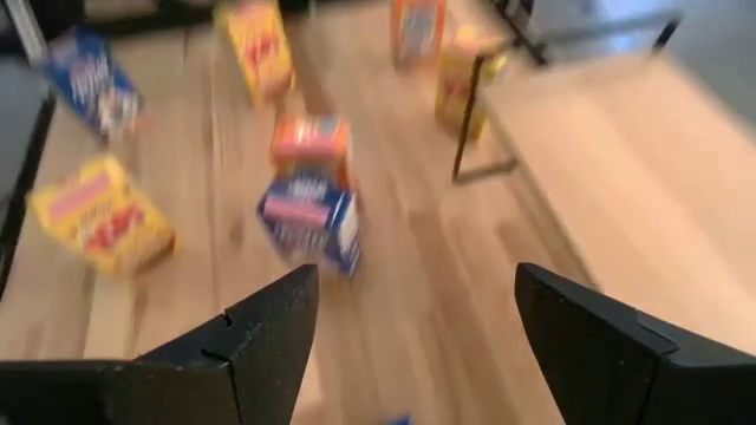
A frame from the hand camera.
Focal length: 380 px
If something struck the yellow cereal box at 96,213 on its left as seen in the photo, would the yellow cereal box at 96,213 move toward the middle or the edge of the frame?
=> the middle
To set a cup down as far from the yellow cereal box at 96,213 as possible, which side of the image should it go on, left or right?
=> right
